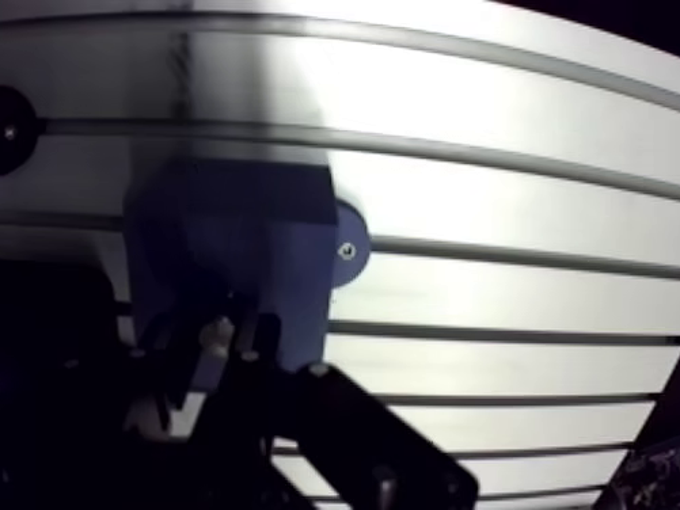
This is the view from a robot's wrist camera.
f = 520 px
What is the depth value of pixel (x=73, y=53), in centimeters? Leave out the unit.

20.3

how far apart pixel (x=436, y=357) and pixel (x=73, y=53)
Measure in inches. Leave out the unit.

9.7

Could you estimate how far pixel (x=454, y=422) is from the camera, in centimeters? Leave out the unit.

31.4

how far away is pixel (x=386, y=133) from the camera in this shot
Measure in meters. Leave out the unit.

0.231

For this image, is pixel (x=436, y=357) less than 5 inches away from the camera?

no

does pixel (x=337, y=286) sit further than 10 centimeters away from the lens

yes

